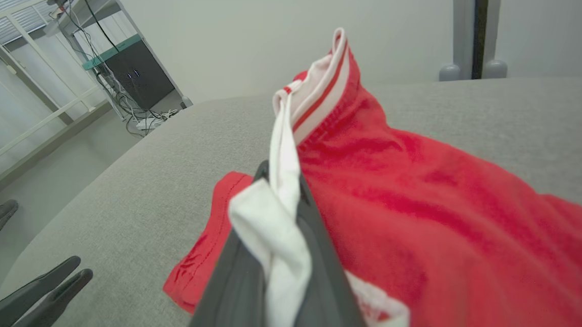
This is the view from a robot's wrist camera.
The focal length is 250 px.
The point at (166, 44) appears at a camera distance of 84.8 centimeters.
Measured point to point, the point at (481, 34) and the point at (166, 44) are 90.9 centimeters apart.
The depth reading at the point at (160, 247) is 24.4 centimeters.
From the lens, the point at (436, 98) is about 29.5 centimeters away.
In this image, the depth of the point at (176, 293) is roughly 18.9 centimeters.
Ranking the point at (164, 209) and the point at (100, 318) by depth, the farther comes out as the point at (164, 209).
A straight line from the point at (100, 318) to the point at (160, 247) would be 7.2 centimeters long.
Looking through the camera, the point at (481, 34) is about 46.6 centimeters away.
